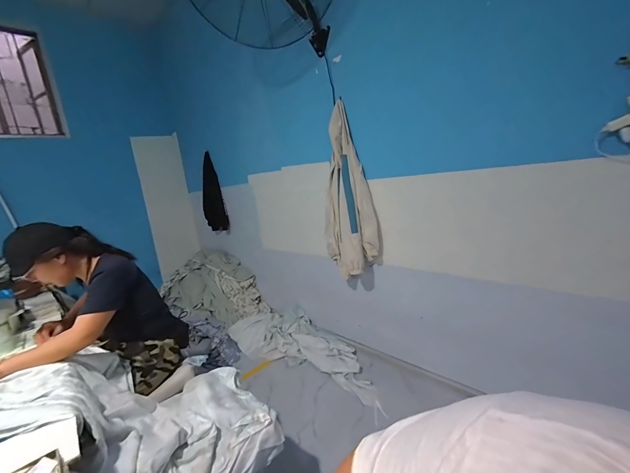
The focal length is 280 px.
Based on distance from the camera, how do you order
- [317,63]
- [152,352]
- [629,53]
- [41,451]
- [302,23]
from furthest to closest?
[317,63] > [302,23] > [152,352] > [629,53] > [41,451]

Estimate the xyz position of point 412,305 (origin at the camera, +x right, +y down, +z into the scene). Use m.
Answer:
(0.572, 0.407, 1.641)

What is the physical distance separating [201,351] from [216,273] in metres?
0.734

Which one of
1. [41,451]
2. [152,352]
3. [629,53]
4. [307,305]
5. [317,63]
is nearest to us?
[41,451]

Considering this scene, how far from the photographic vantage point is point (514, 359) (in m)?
1.368

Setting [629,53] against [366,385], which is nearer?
[629,53]

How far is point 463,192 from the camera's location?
129.3cm

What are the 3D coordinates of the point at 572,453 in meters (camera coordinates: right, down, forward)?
(0.132, 0.111, 0.143)

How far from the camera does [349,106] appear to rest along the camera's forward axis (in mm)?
1774

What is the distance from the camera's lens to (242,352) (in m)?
2.176

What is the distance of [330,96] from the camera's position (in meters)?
1.670

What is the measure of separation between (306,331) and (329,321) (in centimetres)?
20.0

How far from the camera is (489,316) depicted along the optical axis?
1390 mm

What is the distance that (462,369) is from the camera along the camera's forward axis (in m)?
1.518

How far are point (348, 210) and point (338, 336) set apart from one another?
1.039 m

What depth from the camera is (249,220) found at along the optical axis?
8.783 ft

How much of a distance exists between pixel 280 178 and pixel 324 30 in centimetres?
102.5

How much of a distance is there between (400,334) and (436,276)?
1.528ft

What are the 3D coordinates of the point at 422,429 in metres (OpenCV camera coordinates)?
(0.091, 0.164, 0.238)

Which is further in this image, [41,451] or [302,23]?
[302,23]

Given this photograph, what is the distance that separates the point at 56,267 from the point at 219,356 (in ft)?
4.675

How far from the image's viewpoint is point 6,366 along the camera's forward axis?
89.9cm

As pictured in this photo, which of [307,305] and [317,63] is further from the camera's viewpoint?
[307,305]
